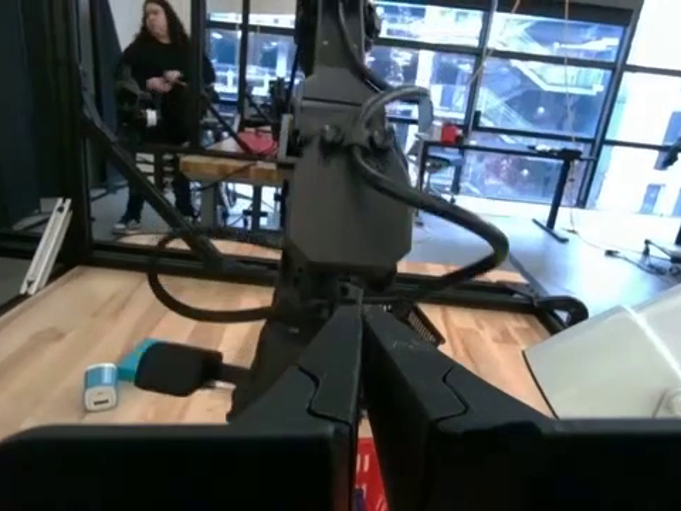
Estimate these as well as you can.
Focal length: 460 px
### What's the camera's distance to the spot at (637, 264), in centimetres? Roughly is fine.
355

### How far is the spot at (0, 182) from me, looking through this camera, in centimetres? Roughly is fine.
288

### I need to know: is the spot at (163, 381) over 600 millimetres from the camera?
no

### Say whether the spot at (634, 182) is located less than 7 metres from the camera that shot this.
yes

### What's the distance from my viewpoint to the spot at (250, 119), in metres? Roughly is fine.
2.07

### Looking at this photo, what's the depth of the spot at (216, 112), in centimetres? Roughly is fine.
185

